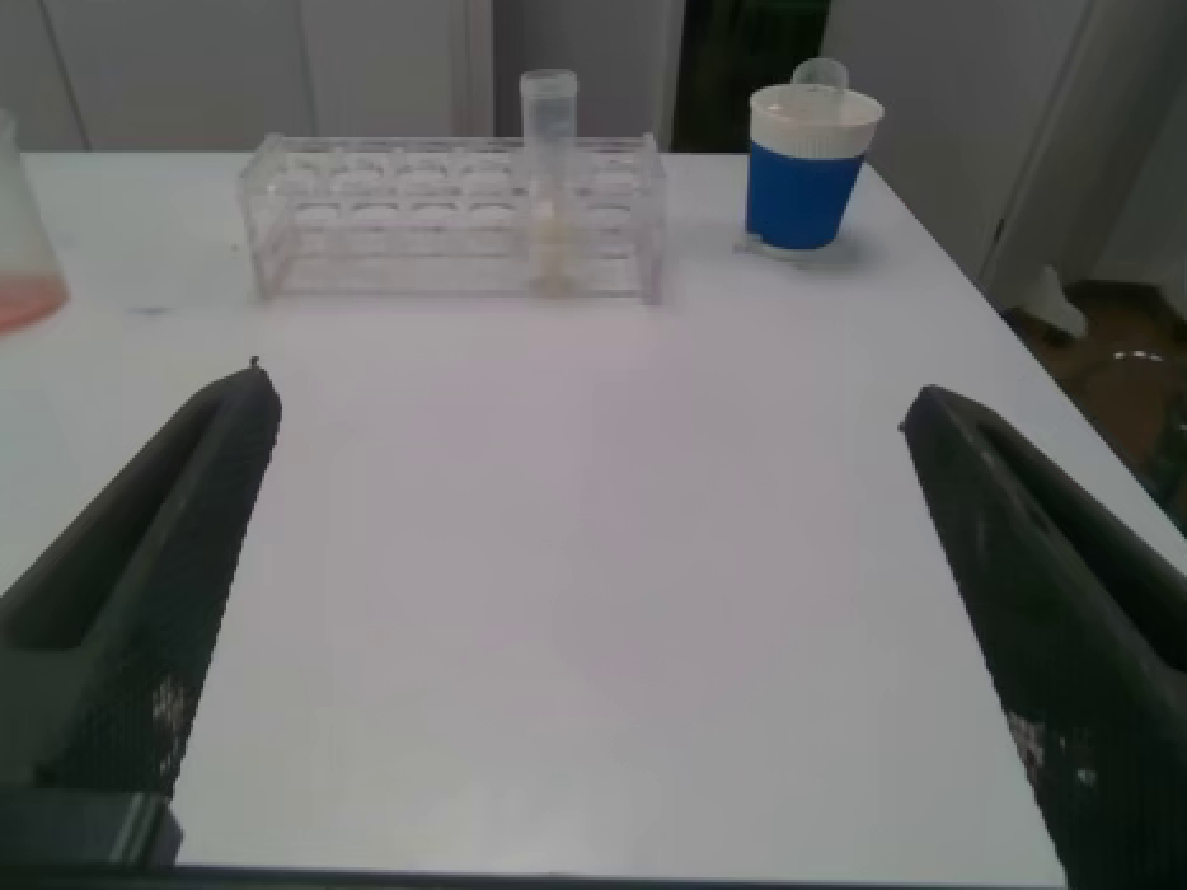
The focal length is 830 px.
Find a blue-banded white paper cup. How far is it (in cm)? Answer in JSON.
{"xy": [814, 118], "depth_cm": 49.5}
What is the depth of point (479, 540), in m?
0.341
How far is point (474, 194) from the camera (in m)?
0.500
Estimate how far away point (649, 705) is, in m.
0.282
